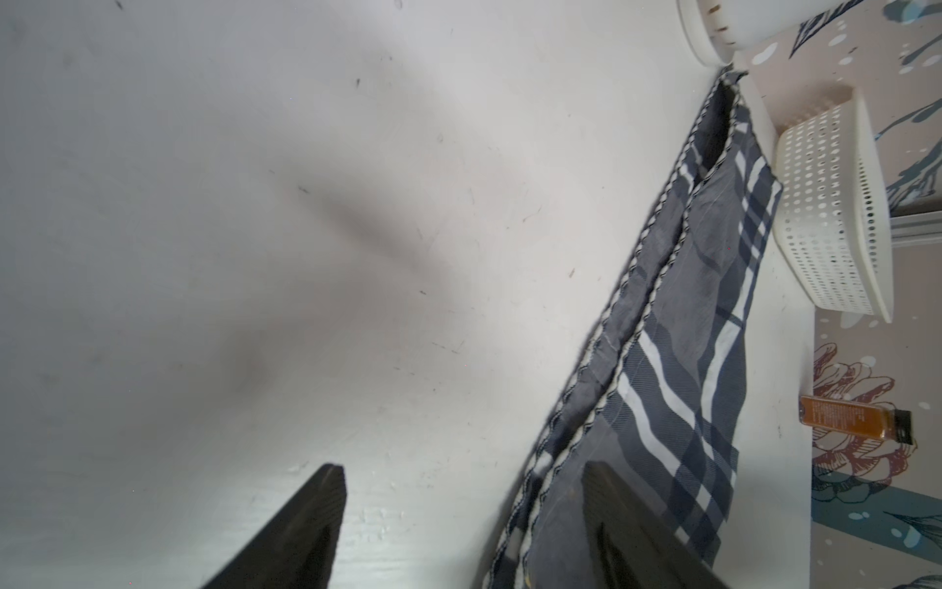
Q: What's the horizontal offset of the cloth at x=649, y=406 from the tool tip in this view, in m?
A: right by 0.135
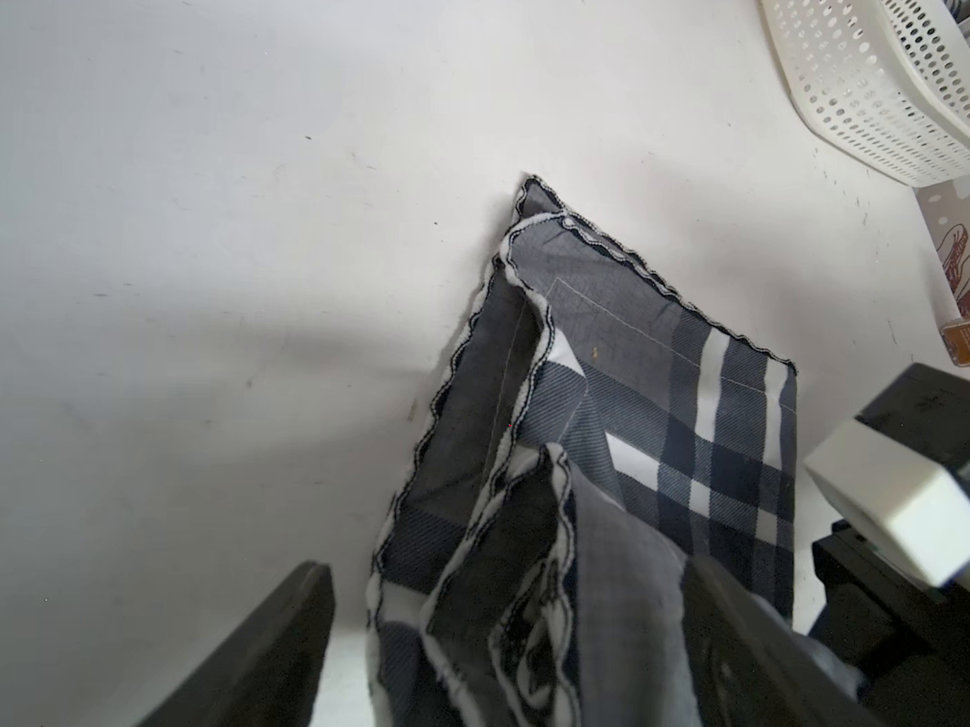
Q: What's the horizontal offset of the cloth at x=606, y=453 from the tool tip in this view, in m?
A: right by 0.039
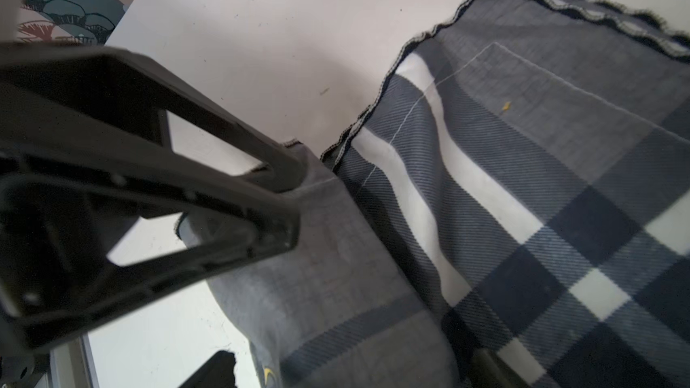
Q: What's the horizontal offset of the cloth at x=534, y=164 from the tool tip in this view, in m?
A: right by 0.081
